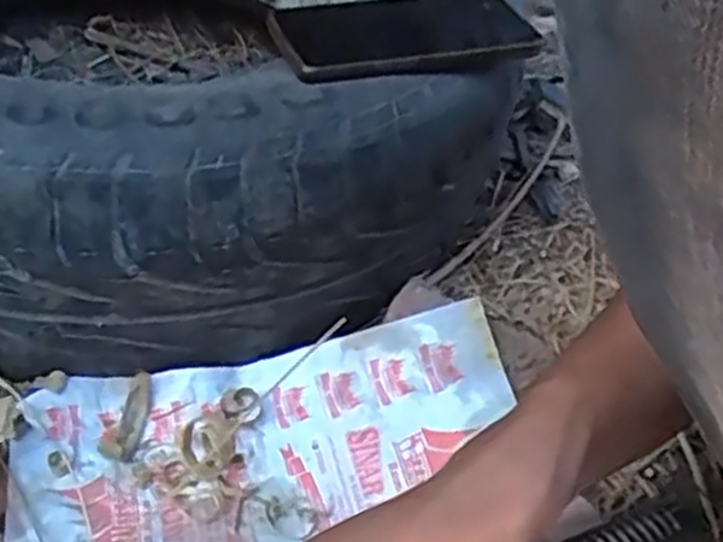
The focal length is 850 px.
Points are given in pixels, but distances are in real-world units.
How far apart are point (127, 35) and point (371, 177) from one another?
1.697ft

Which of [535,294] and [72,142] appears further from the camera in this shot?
[535,294]

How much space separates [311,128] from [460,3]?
166mm

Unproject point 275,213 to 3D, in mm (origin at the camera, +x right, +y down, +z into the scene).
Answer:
(-48, -32, 467)

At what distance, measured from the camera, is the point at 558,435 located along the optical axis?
12.94 inches

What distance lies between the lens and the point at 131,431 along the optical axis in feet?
1.658

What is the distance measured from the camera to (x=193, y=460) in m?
0.493

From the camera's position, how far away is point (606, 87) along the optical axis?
0.173 m

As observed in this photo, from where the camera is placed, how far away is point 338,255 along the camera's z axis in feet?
1.686

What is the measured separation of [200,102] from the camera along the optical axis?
454 mm

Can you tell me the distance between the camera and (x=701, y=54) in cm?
14.4

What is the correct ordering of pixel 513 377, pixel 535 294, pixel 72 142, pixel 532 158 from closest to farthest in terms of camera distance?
pixel 72 142 < pixel 513 377 < pixel 535 294 < pixel 532 158

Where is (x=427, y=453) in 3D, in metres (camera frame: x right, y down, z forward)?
(0.038, 0.109, 0.518)

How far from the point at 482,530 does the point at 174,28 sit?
29.76 inches

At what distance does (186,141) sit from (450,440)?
0.239 metres

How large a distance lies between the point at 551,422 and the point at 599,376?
0.107 feet

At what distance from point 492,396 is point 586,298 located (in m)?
0.133

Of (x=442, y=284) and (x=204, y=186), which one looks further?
(x=442, y=284)

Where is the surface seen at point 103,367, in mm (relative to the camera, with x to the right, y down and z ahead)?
(-162, 61, 514)

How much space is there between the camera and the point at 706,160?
15.8cm

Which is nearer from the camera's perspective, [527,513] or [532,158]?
[527,513]

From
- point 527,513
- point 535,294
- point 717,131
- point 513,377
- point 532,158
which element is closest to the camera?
point 717,131

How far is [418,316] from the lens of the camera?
1.814 ft
